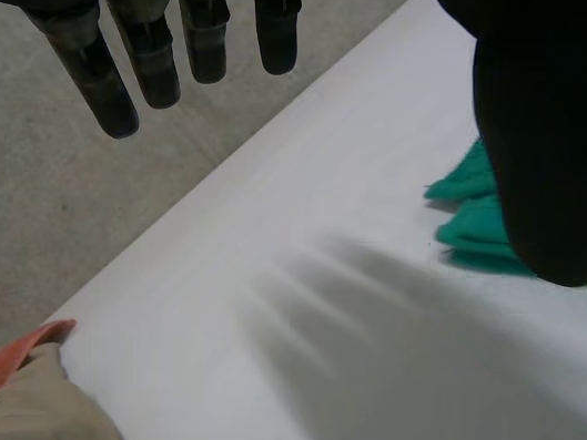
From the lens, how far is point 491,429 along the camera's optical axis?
0.143 m

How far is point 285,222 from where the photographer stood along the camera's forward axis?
1.181 ft

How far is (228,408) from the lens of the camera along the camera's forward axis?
0.228 meters

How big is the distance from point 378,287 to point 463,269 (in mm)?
44

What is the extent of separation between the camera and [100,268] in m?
0.643

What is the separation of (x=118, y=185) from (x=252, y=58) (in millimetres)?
282

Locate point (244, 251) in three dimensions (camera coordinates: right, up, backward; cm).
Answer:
(-4.1, -2.6, -36.4)

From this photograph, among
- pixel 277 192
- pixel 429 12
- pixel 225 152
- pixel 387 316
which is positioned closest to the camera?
pixel 387 316

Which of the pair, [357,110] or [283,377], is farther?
[357,110]

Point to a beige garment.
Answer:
(33, 423)

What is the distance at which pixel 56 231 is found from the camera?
1.998ft

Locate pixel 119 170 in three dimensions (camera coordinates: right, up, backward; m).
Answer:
(-0.253, 0.072, -0.630)

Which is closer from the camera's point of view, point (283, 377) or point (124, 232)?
point (283, 377)

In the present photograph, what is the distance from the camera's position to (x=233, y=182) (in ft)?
1.806

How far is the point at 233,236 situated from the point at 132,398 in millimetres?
163

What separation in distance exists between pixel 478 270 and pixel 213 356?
16.7cm

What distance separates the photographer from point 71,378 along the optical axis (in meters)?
0.386

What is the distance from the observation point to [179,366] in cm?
28.9
